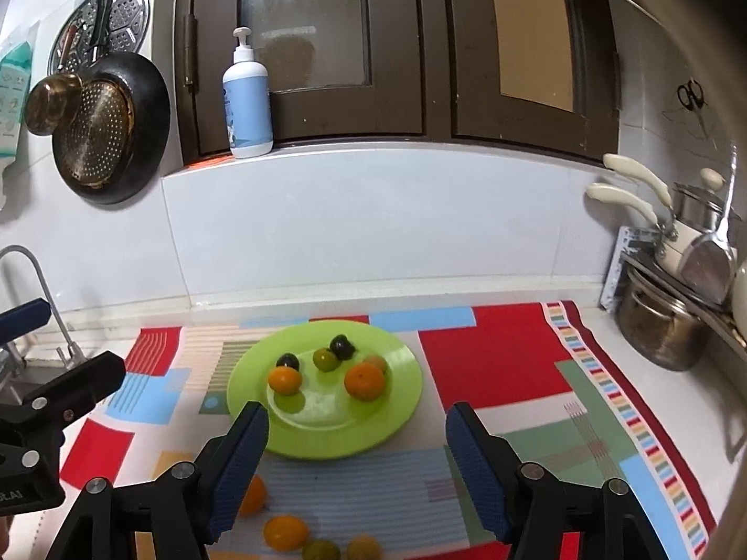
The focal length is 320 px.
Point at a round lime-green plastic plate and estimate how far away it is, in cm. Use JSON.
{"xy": [389, 420], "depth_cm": 30.3}
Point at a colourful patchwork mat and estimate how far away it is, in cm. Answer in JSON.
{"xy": [536, 420], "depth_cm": 30.2}
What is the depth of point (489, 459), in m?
0.080
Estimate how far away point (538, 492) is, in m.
0.063
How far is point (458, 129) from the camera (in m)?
0.400
